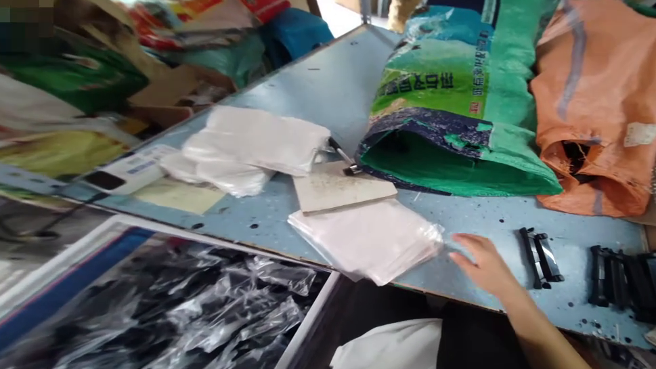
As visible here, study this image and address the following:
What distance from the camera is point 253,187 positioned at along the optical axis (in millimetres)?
570

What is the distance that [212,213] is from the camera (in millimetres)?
566

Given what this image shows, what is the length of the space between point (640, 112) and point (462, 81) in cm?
48.4

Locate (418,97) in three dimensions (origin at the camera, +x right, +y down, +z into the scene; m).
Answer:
(0.230, -0.318, 0.581)

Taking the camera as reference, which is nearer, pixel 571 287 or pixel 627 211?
pixel 571 287

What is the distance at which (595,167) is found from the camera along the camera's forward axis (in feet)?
1.140

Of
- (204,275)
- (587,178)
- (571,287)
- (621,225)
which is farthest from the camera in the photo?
(204,275)

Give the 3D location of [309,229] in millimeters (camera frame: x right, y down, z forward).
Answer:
(-35, 115, 473)

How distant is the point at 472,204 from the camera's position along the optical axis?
1.397ft

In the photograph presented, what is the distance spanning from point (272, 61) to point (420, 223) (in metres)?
1.754

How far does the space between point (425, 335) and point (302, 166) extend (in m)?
0.501

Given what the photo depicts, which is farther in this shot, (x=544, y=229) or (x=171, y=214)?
(x=171, y=214)

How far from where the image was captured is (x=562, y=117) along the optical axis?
0.379 m

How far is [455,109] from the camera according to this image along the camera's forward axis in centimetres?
51.3

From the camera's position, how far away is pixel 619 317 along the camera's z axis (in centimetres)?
18.5

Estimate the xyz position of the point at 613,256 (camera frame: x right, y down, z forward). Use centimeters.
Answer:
(57.6, 19.8, 23.0)

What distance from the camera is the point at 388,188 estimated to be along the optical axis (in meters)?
0.477

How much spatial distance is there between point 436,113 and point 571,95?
39.3cm

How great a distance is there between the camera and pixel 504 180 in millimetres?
444

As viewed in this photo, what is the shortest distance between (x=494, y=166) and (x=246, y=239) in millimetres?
611

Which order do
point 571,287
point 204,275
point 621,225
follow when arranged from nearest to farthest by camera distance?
point 571,287 → point 621,225 → point 204,275

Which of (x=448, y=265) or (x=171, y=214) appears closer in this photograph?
(x=448, y=265)

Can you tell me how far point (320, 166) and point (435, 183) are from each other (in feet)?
0.891
